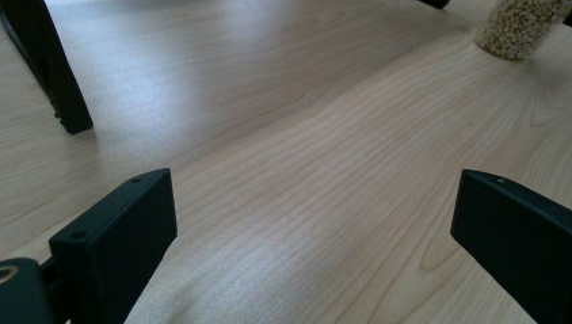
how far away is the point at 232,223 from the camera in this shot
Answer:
~15 centimeters
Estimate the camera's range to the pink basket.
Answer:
No pink basket in this image
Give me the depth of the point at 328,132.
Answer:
~20 centimeters
